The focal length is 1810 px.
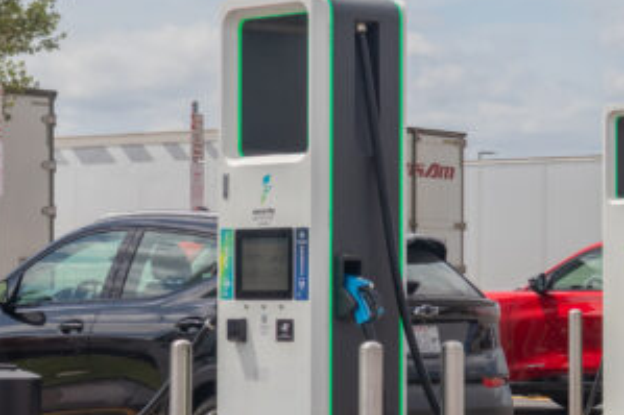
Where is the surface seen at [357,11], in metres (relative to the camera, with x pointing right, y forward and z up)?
(0.20, 7.92, 0.86)

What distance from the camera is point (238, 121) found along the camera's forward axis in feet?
26.9

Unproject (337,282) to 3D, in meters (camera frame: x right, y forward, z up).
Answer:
(0.11, 7.81, -0.32)

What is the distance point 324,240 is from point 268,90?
799 millimetres

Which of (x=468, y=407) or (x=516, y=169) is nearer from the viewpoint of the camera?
(x=468, y=407)

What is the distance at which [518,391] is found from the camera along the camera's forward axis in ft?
54.5

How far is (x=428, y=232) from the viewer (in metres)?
23.8

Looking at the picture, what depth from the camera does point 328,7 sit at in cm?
780

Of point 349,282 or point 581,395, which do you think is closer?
point 349,282

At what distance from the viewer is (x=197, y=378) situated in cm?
999

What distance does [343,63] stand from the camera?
7.84 metres

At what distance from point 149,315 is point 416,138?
45.1ft

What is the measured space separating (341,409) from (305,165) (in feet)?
3.51

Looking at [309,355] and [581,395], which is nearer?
[309,355]

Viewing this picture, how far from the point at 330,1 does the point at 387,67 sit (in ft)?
1.37

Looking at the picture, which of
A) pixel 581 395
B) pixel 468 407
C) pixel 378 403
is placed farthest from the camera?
pixel 581 395

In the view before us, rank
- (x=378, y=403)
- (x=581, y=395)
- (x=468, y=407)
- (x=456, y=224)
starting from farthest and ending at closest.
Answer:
(x=456, y=224), (x=581, y=395), (x=468, y=407), (x=378, y=403)

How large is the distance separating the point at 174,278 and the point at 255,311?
8.16 ft

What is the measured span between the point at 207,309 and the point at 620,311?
5.45m

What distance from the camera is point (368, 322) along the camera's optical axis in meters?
7.78

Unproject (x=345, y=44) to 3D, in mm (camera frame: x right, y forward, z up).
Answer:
(144, 7854, 706)

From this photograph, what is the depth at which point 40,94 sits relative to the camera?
21.3 meters

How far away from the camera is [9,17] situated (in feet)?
82.2
